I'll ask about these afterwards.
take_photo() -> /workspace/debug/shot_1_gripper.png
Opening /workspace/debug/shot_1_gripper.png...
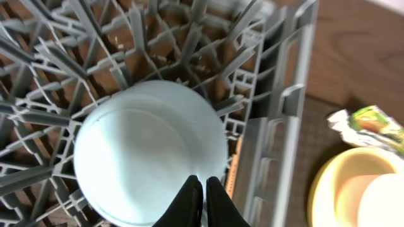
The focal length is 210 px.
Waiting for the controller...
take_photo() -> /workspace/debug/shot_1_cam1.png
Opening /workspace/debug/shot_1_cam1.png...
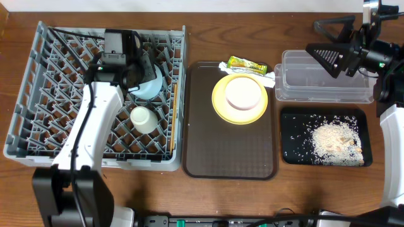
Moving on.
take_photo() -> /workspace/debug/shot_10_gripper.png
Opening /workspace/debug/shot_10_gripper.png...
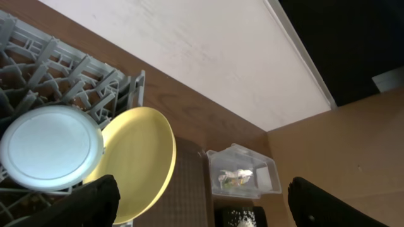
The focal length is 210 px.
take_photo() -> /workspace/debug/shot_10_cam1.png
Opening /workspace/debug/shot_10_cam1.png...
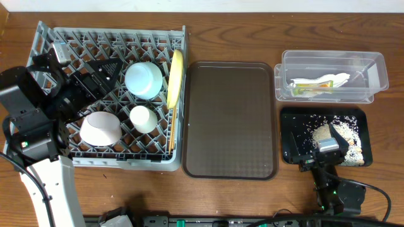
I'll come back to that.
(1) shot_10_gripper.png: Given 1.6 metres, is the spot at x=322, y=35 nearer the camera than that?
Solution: yes
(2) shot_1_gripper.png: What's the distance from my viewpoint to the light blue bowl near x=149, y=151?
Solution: I'd estimate 0.123 metres.
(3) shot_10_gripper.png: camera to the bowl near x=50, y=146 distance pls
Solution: Looks like 0.245 metres.
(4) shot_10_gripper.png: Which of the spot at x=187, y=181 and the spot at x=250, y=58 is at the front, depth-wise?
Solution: Closer: the spot at x=187, y=181
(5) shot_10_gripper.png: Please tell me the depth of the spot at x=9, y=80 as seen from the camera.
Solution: Close to 0.322 metres.
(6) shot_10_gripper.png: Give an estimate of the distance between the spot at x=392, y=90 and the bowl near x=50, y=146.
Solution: Best guess: 1.205 metres.
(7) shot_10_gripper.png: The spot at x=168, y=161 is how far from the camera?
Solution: The camera is 0.296 metres from the spot at x=168, y=161.
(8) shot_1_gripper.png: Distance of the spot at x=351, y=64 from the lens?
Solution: About 0.341 metres.
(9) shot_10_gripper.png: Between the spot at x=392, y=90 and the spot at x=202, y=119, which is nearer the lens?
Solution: The closer one is the spot at x=202, y=119.
